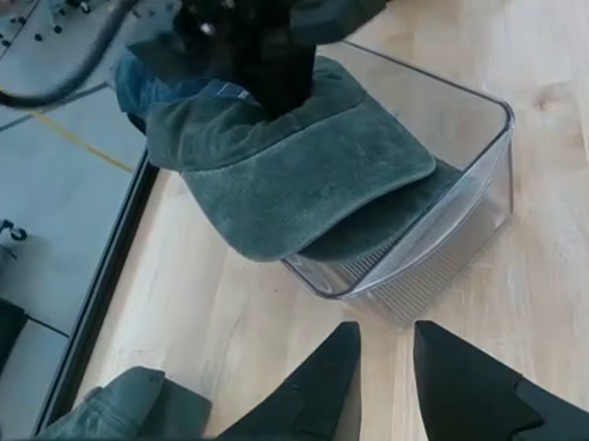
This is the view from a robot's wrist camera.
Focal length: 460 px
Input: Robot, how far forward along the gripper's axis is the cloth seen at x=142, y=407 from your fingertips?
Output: 18.4 cm
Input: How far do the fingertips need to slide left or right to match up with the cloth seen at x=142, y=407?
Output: left by 15.8 cm
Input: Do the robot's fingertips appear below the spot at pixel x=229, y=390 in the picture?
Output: no
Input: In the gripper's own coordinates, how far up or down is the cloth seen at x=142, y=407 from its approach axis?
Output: down by 16.7 cm
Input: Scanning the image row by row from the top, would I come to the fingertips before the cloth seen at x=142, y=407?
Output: yes
